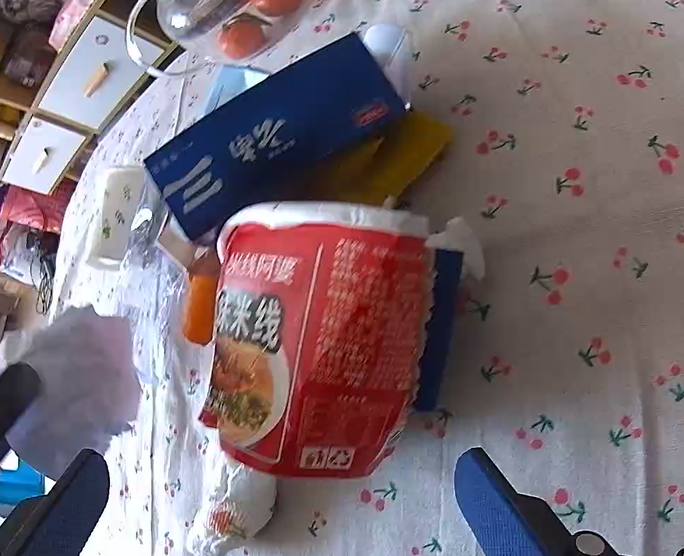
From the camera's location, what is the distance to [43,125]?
0.969 m

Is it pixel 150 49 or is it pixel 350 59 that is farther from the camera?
pixel 150 49

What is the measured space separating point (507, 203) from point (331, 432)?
11.8 cm

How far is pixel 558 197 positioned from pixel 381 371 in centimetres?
10.5

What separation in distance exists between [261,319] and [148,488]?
8.86 inches

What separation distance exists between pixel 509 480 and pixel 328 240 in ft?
0.360

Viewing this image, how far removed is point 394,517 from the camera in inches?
6.44

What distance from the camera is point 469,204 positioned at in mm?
185

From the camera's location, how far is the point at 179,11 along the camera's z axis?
11.54 inches

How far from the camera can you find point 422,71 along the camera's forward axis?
22.1cm

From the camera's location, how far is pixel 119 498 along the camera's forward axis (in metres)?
0.294

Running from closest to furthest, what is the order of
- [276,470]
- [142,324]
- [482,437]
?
[276,470] → [482,437] → [142,324]

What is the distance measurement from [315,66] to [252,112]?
0.103ft

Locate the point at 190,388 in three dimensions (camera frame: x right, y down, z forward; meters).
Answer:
(-0.101, 0.074, 0.272)

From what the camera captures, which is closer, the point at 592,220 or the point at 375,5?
the point at 592,220

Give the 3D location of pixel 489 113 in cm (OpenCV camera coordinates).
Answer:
(7.2, -8.0, 19.0)

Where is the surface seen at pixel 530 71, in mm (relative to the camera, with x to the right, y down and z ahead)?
(94, -103, 180)

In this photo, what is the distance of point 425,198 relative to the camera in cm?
20.0

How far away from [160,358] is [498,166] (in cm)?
25.7

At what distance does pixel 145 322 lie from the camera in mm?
320

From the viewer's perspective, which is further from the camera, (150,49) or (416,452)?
(150,49)

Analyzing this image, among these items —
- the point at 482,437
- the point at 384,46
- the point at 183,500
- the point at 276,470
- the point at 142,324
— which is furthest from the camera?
the point at 142,324

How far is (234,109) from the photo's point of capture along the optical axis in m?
0.157
